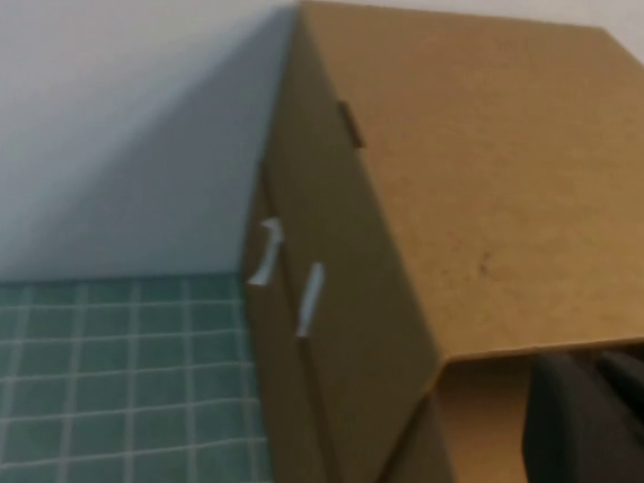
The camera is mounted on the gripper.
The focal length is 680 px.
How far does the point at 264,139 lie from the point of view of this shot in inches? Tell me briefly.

It's roughly 21.9 in from the lens.

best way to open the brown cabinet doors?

pull gently by the handles

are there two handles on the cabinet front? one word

yes

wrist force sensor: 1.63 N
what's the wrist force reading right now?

1.63 N

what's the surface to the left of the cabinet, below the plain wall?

green tiles with pale grout

